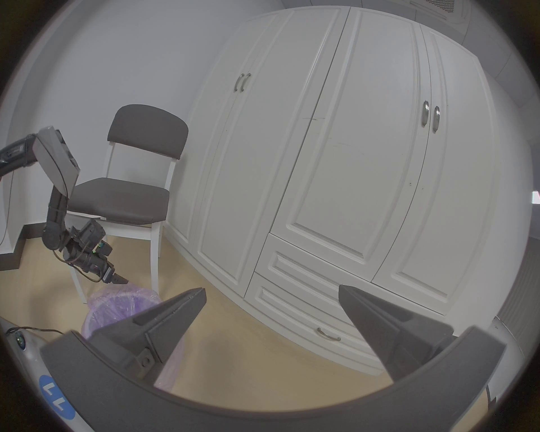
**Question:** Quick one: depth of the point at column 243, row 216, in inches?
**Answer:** approx. 23.4 in

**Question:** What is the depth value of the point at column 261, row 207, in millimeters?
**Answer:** approx. 553 mm

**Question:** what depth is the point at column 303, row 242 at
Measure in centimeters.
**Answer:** approx. 48.9 cm

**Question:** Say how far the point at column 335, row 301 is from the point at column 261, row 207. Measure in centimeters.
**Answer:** approx. 43.6 cm

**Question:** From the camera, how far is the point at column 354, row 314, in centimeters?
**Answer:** approx. 7.0 cm

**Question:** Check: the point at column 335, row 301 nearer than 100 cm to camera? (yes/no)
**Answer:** yes

